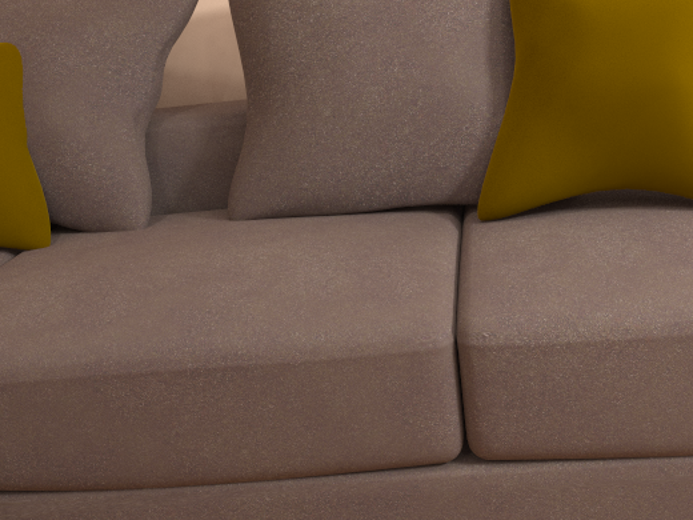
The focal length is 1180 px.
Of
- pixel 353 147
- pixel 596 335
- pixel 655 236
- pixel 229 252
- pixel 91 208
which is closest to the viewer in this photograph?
pixel 596 335

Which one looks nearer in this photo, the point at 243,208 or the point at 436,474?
the point at 436,474

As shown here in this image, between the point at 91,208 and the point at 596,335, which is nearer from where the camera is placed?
the point at 596,335

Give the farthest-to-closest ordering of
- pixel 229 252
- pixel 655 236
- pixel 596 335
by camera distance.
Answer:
pixel 229 252 > pixel 655 236 > pixel 596 335

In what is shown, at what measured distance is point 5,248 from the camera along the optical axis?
2676mm

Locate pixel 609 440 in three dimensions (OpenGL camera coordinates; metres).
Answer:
(0.41, -0.28, -1.84)

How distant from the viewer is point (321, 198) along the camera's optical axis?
2.52 m

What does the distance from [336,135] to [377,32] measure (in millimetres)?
230

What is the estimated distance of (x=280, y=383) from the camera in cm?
187

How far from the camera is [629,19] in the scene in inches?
86.5

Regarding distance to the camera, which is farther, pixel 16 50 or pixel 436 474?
pixel 16 50

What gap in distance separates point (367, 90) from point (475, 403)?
0.85 m

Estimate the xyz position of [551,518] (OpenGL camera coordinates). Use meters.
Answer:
(0.33, -0.42, -1.90)

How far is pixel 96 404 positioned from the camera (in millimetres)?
1915

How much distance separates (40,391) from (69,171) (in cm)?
88

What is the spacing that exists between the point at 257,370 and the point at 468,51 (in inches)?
36.6

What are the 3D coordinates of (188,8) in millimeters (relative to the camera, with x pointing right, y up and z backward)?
(-374, 595, -2816)

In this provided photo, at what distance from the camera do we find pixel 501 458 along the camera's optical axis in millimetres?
1886

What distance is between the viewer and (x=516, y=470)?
1884 millimetres

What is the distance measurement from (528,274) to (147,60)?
119cm

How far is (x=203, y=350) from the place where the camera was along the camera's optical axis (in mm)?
1880

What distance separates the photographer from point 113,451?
1.94 meters

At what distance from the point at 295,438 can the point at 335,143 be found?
803 millimetres
